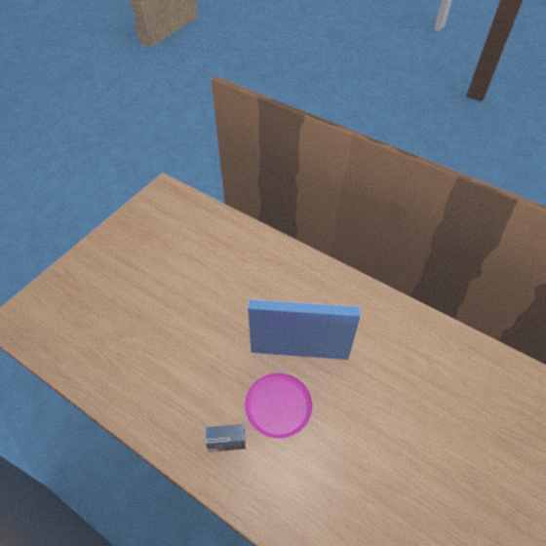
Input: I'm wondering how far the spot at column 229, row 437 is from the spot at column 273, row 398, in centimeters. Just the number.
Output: 12.8
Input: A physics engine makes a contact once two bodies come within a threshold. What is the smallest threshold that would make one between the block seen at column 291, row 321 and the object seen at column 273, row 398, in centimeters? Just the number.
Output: 4.5
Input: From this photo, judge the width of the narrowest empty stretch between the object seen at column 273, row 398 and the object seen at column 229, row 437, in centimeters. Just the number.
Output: 1.5
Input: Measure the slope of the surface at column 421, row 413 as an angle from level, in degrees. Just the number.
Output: 0
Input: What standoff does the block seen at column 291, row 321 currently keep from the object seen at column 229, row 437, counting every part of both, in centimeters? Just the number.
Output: 16.6
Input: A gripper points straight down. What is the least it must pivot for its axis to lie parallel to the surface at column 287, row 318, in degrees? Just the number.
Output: 0
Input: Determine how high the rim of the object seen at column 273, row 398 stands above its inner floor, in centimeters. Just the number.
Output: 1.0
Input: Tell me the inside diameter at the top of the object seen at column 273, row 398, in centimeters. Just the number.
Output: 12.9
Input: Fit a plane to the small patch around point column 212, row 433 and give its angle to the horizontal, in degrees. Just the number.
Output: 0
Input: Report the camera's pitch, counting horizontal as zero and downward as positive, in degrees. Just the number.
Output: 53
